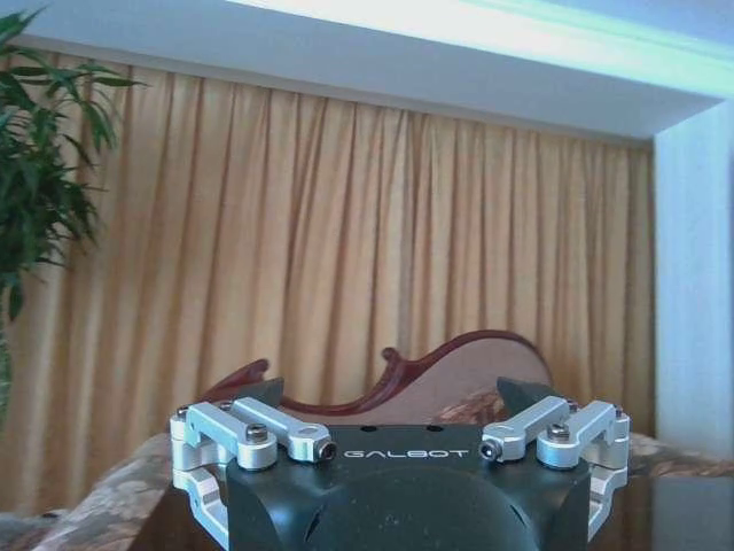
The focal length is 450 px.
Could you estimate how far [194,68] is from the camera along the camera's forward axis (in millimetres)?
2365

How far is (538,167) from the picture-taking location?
288.4 centimetres

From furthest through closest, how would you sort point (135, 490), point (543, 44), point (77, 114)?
point (77, 114) → point (543, 44) → point (135, 490)

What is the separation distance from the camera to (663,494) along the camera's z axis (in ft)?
2.559

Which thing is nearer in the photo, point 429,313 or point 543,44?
point 543,44

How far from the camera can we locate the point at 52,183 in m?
1.655

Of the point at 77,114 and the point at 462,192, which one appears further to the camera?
the point at 462,192

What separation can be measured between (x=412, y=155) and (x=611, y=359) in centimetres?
181.3

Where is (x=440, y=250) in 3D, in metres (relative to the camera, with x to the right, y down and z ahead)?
(0.428, -0.182, 2.665)

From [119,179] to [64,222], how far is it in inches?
20.37

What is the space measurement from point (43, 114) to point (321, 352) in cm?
161.5

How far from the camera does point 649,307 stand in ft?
9.695

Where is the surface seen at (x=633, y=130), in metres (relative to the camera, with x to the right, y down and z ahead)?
(1.543, -0.880, 2.607)

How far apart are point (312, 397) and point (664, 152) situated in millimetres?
2376

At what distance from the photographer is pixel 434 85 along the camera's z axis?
227.7 centimetres

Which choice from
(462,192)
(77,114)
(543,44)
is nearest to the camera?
(543,44)

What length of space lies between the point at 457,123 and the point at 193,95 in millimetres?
1533

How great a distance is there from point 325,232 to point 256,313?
0.585 m

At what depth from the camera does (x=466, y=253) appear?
274.2 centimetres

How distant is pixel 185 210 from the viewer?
2378mm

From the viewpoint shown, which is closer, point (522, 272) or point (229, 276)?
point (229, 276)

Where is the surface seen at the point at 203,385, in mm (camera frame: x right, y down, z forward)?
(-850, 533, 2327)

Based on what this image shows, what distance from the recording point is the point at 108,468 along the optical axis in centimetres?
211.9
